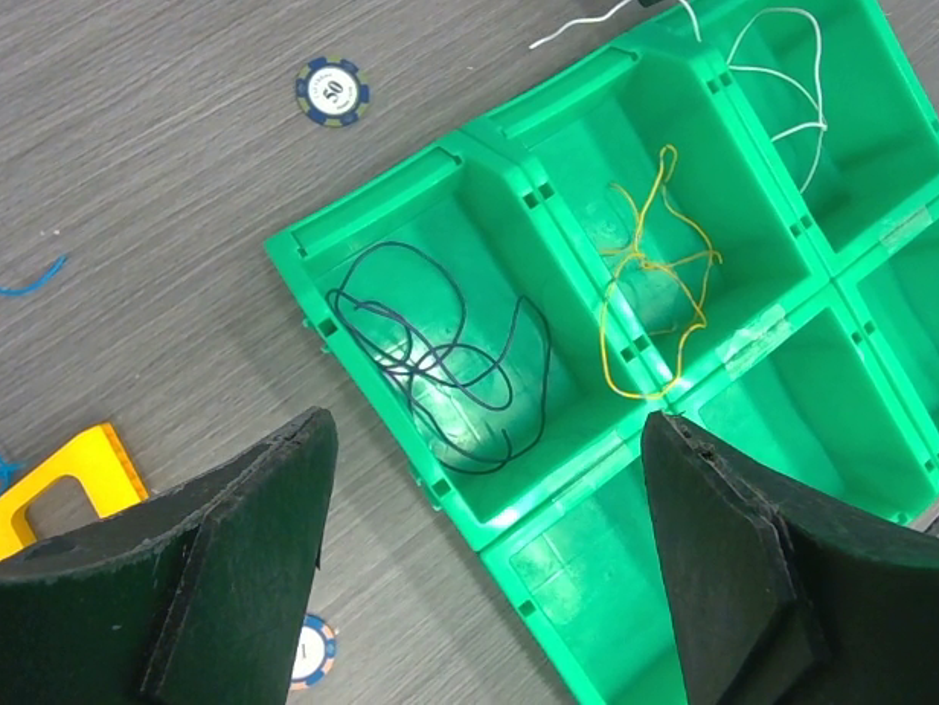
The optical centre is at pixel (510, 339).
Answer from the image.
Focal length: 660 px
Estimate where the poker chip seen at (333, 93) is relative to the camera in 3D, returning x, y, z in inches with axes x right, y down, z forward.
[-3.9, -5.5, 14.6]
